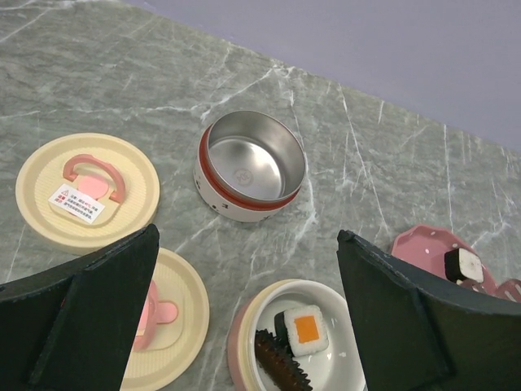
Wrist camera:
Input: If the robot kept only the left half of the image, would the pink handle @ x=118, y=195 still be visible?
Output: yes
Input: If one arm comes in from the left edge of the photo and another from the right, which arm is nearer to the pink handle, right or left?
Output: left
